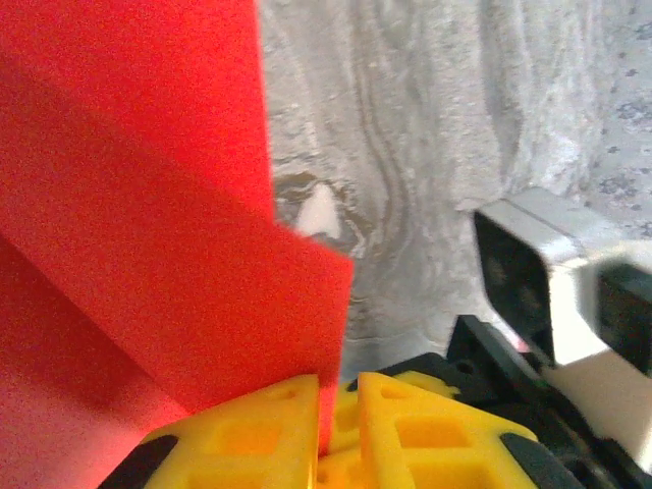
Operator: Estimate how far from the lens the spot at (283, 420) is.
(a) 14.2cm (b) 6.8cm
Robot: b
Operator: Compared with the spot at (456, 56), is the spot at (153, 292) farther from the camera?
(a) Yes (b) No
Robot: b
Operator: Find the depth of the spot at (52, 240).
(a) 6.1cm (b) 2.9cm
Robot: a
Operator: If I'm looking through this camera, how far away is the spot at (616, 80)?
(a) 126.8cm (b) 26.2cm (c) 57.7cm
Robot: c
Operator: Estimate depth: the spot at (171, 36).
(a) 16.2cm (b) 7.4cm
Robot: b
